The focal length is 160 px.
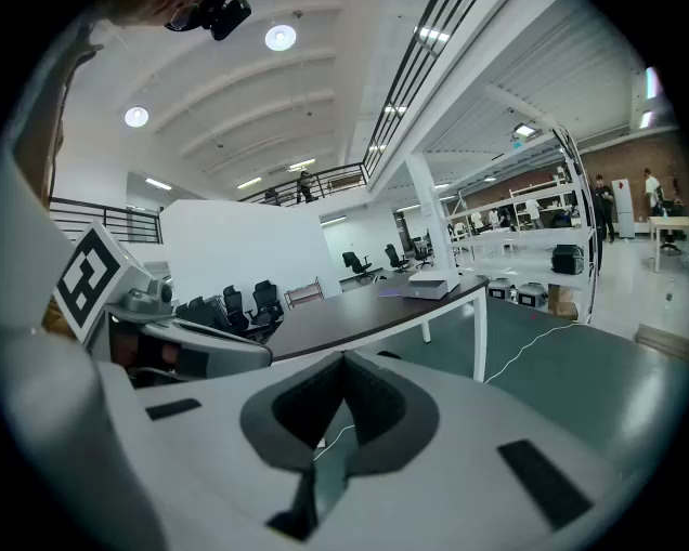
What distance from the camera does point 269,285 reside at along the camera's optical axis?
3.106 m

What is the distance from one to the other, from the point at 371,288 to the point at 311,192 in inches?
180.89

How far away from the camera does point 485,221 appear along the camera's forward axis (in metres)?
5.690

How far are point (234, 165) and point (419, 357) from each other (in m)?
8.136

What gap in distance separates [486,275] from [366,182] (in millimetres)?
4379

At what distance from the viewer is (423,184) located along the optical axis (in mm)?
2321

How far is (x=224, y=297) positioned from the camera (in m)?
2.658

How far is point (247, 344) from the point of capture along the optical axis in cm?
12.6

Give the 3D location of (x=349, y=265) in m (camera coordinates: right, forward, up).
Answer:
(0.169, 5.640, 0.339)

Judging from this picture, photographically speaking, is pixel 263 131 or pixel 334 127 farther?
pixel 334 127

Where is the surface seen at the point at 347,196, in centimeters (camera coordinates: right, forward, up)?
(8.2, 464.2, 239.3)

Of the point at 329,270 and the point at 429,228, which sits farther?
the point at 329,270

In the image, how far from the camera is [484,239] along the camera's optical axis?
1760 millimetres

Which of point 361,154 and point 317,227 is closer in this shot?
point 317,227

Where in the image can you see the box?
(428, 286)

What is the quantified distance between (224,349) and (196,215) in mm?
4221

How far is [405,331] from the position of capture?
1.840 m

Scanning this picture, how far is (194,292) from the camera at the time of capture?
2747 millimetres
